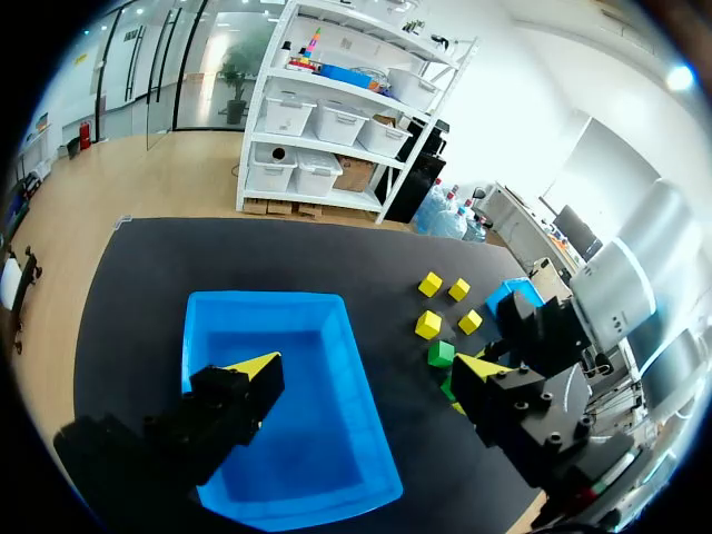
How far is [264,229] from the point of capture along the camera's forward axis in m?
0.38

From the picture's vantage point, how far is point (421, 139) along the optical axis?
140.1 centimetres

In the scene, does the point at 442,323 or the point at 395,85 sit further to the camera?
the point at 395,85

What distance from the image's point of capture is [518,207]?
2.25m

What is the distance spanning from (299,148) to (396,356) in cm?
160.7

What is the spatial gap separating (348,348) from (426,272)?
304 millimetres

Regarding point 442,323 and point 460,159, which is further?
point 460,159

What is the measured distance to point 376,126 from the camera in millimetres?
1268

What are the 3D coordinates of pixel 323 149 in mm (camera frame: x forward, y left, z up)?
(1266, 264, 740)

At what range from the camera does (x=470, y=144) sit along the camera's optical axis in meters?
2.09

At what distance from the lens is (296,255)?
1.220 ft

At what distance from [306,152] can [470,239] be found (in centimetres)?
147.9

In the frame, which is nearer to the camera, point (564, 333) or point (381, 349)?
point (564, 333)

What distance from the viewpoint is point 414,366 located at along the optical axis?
317mm

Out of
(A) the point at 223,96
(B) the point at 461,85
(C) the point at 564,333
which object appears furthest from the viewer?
(A) the point at 223,96

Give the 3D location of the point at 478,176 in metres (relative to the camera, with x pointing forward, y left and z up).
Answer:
(2.450, -1.364, 1.163)

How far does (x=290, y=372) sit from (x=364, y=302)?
16.1 cm

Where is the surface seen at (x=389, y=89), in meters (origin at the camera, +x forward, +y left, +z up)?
(1.204, -0.153, 1.209)

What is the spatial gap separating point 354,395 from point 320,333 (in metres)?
0.10

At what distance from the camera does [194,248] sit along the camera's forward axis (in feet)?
0.96

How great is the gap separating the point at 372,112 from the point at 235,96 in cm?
179.1

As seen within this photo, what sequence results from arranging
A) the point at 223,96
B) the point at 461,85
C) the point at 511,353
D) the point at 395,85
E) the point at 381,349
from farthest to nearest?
the point at 223,96
the point at 461,85
the point at 395,85
the point at 381,349
the point at 511,353

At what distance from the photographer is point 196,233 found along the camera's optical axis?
310mm
